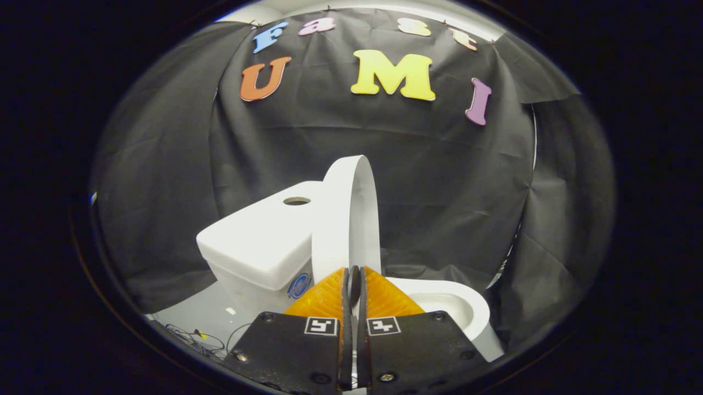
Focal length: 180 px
Question: how far away is the surface at x=464, y=96 from the surface at x=439, y=114
Answer in m. Digits only.
Answer: 0.200

Question: The open bowl is how far from the camera in m? Digits only. If something is missing from the image, reply "none".
Answer: 0.327

